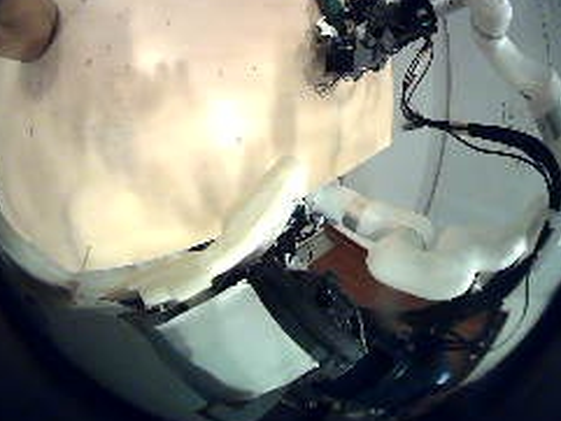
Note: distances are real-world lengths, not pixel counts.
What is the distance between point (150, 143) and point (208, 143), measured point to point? 9.0 centimeters
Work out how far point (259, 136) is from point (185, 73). 16.3 centimeters
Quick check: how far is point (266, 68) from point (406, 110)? 30.3 centimeters
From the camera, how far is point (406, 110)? 27.5 centimeters
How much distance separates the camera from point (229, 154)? 28.2 centimeters
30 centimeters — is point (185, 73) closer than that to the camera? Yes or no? Yes
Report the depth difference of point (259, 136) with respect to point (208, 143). 3.8 centimeters
